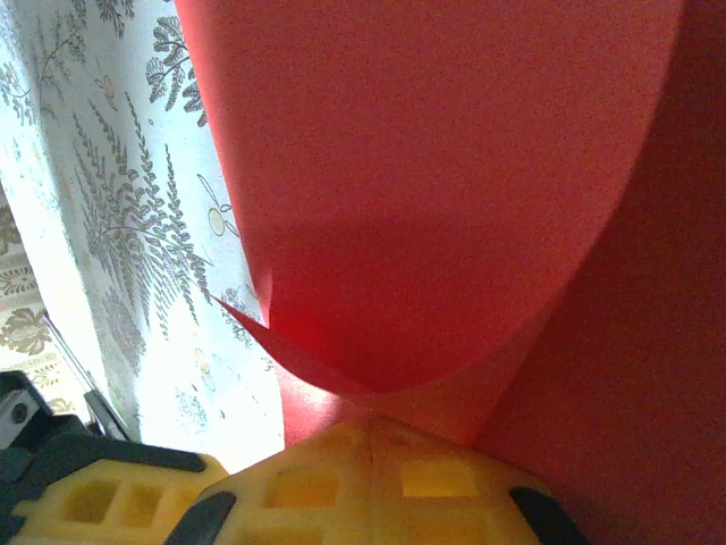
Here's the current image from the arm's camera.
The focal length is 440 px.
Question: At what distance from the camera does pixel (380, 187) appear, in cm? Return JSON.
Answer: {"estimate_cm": 7.2}

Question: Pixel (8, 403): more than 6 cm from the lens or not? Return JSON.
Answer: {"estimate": true}

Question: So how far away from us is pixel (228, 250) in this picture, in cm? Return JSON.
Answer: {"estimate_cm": 11.9}

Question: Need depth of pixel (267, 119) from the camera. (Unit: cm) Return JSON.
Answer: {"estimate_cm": 8.8}

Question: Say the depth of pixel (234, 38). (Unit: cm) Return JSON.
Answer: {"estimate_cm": 8.8}

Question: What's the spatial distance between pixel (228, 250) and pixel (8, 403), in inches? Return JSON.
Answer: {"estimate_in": 3.3}

